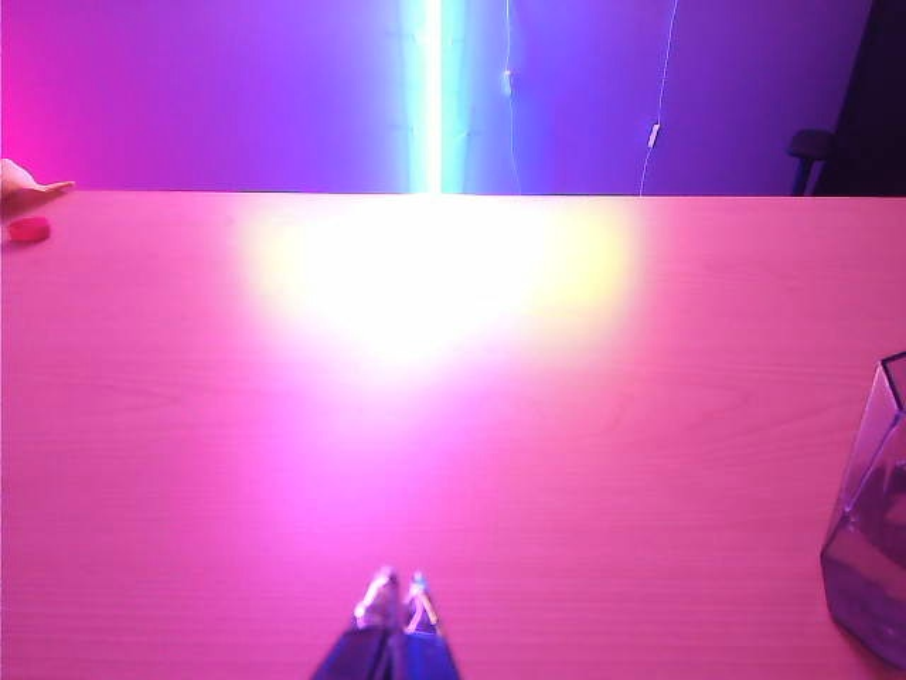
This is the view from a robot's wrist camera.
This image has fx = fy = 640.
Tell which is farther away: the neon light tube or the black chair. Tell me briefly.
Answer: The neon light tube.
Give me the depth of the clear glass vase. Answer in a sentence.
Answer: I'd say 22.8 cm.
